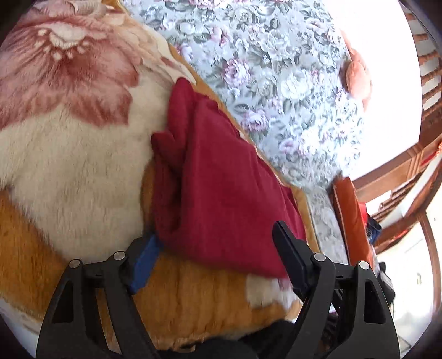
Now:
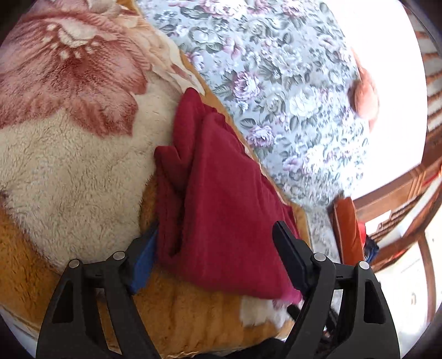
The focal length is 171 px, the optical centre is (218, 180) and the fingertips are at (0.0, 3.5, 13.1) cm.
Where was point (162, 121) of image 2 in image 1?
[156, 110]
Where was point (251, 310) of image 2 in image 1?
[257, 290]
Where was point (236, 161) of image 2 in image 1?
[231, 145]
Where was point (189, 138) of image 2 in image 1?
[183, 124]
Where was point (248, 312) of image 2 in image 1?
[254, 292]
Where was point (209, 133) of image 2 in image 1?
[202, 120]
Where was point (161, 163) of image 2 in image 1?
[157, 148]
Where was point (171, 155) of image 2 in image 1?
[167, 140]
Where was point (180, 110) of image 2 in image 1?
[172, 99]
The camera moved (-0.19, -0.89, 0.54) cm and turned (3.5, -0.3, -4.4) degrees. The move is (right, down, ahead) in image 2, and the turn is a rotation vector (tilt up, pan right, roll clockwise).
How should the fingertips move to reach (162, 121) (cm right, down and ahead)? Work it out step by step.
Match in image 1: (156, 110)
Lens distortion: too large to triangulate
Depth ~ 15.4 cm
Right of the camera ~ -5.6 cm
Down from the camera ~ -5.8 cm
From the fingertips = (right, down, depth) - fingertips = (-5.6, -5.8, 15.4) - (0.0, 3.5, 13.1) = (-5.6, -9.3, 2.3) cm
Between the fingers? no
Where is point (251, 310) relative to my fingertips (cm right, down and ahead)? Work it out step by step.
Match in image 1: (257, 290)
Lens distortion: too large to triangulate
Depth ~ 15.4 cm
Right of the camera ~ 3.8 cm
Down from the camera ~ 15.2 cm
From the fingertips = (right, down, depth) - fingertips = (3.8, 15.2, 15.4) - (0.0, 3.5, 13.1) = (3.8, 11.7, 2.3) cm
Between the fingers? no
